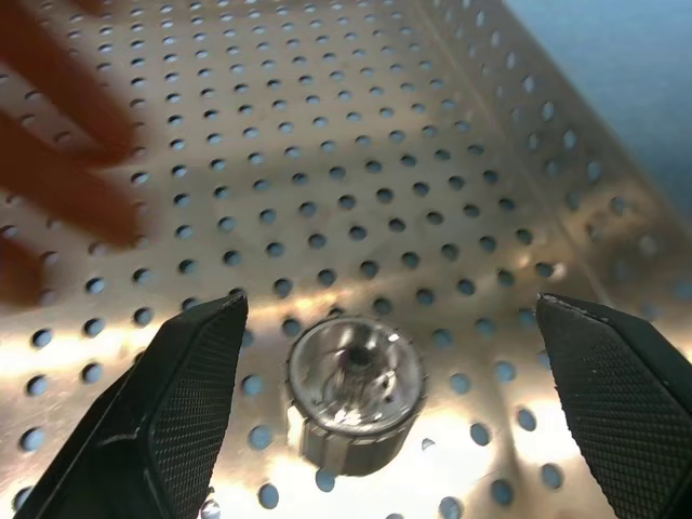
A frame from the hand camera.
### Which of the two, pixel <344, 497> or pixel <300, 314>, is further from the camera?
pixel <300, 314>

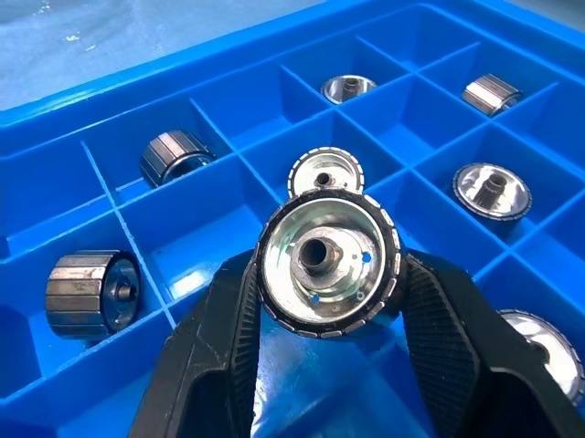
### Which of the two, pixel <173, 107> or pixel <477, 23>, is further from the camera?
pixel <477, 23>

